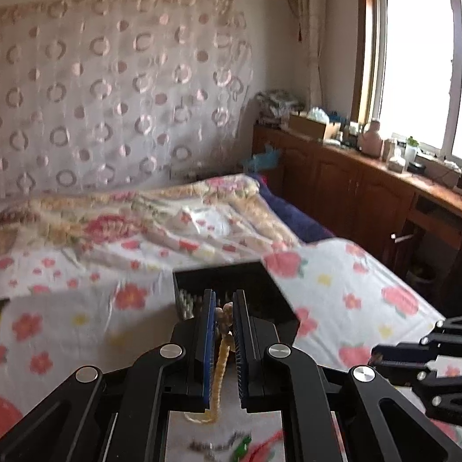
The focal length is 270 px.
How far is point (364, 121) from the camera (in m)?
1.785
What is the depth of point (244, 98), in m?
2.087
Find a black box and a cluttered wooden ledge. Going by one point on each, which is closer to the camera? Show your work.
Black box: at (267, 303), depth ≈ 36.6 cm
Cluttered wooden ledge: at (368, 203), depth ≈ 141.5 cm
Compare the depths: 36.6 < 141.5
Closer: black box
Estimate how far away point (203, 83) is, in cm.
188.2
